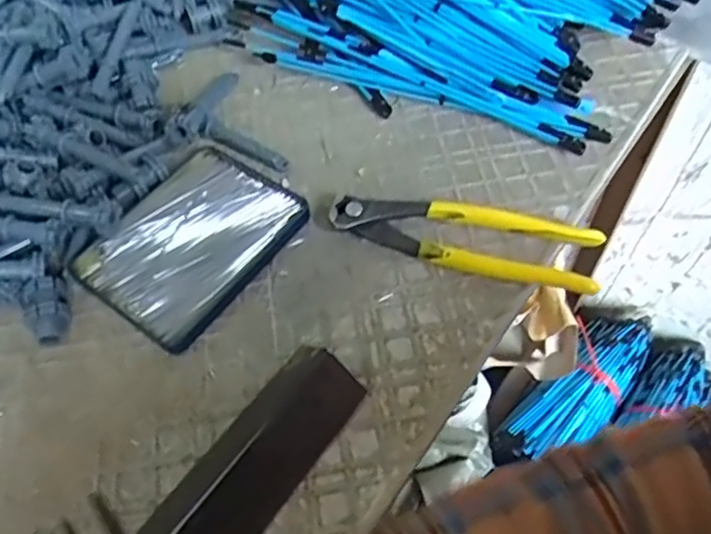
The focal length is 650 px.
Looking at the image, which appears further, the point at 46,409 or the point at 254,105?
the point at 254,105

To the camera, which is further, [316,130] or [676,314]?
[676,314]

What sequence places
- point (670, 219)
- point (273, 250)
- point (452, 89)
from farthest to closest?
point (670, 219) → point (452, 89) → point (273, 250)

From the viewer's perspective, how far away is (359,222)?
40.6 centimetres

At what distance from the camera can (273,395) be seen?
0.348 meters

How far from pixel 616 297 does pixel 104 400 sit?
87.7 centimetres

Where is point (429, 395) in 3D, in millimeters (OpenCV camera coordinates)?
(41, 71, 356)

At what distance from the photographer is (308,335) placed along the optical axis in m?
0.378

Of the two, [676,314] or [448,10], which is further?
[676,314]

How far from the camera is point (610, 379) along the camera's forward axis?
0.950 meters

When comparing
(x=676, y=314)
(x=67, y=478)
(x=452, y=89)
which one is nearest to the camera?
(x=67, y=478)

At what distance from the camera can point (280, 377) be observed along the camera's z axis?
0.352m

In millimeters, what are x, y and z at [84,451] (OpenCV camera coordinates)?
(-145, 98, 345)

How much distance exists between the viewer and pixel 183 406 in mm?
359

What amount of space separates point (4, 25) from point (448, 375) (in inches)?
15.48

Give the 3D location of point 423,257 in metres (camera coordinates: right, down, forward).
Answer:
(0.042, -0.006, 0.397)

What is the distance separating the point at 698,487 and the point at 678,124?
0.603m

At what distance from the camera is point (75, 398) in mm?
362

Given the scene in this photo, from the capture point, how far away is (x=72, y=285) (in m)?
0.403

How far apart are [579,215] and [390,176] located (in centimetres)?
12.5

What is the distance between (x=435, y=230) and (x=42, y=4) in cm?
33.6

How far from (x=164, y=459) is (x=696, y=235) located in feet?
2.513

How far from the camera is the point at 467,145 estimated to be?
0.453 meters
